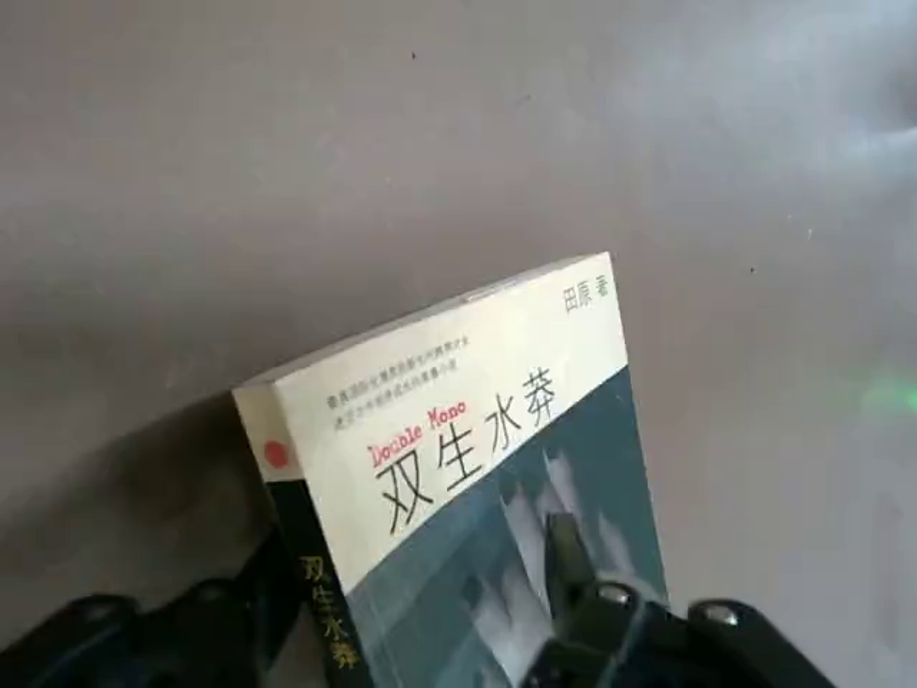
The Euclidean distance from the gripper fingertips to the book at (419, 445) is 2.8 cm.
